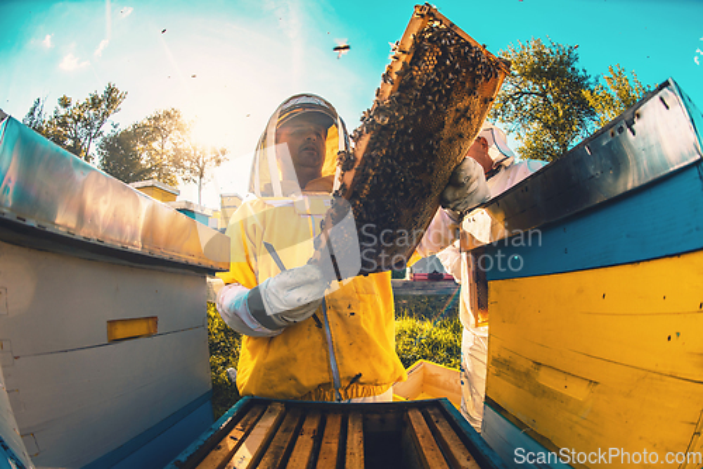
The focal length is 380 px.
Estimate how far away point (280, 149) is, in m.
1.599
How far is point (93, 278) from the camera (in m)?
0.756
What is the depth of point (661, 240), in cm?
54.9
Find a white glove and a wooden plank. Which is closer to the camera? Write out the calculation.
White glove: pixel (287, 297), depth ≈ 99.9 cm
Wooden plank: pixel (305, 441), depth ≈ 80.8 cm
Depths: 80.8 < 99.9
Closer: wooden plank
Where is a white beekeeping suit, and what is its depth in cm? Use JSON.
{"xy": [463, 273], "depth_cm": 163.9}
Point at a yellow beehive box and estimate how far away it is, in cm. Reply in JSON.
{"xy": [429, 383], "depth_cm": 212.0}
